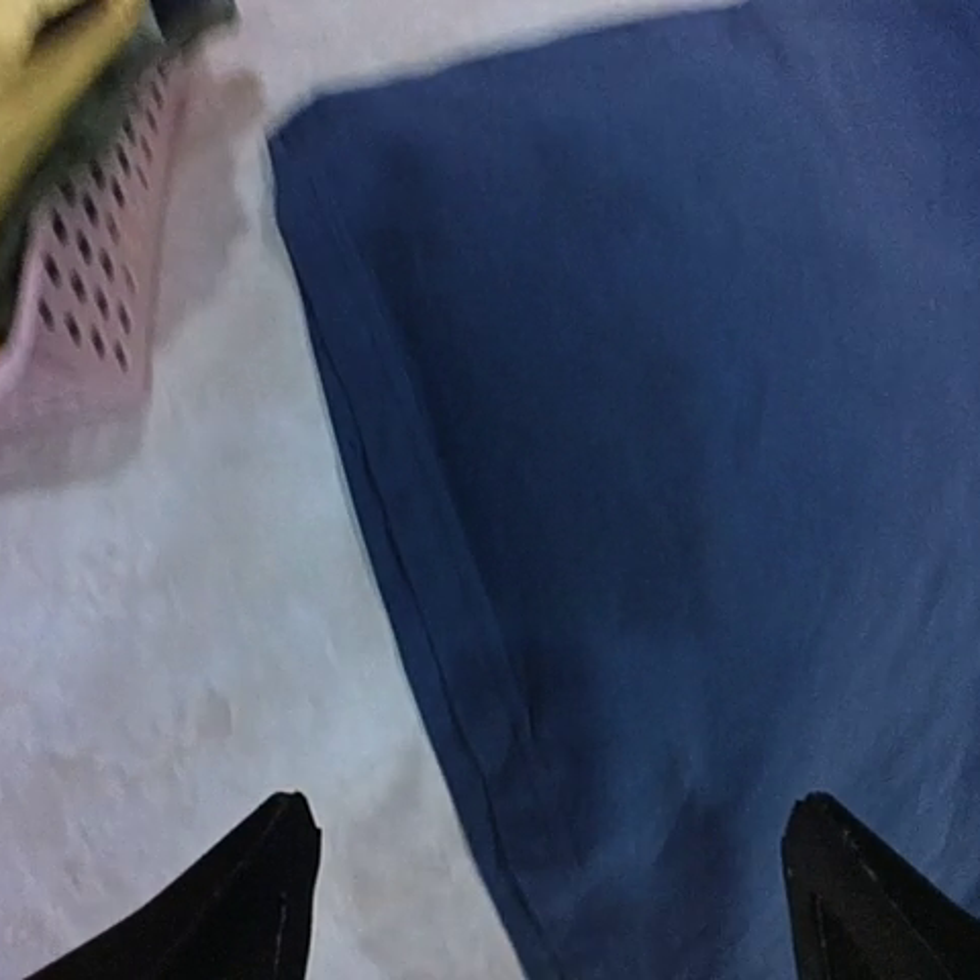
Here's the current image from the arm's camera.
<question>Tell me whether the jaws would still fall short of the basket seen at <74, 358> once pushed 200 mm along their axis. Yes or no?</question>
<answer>No.</answer>
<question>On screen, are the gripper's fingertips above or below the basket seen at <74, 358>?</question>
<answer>Below.</answer>
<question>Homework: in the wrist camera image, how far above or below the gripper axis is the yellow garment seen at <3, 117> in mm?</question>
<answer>up 120</answer>
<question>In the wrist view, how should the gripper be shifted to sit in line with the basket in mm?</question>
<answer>left 154, then up 44</answer>
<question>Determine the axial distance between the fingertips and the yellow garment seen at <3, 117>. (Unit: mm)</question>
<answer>89</answer>
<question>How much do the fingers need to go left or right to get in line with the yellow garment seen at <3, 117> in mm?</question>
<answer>left 142</answer>
